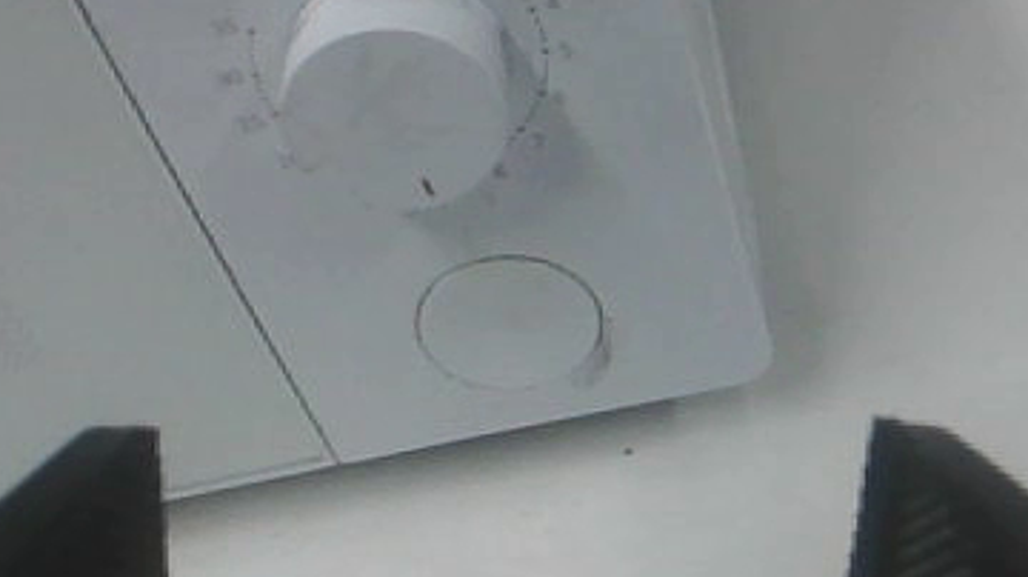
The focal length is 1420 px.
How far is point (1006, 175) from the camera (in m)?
0.343
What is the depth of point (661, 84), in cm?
24.2
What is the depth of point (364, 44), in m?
0.219
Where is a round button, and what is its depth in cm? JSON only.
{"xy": [512, 324], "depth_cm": 27.6}
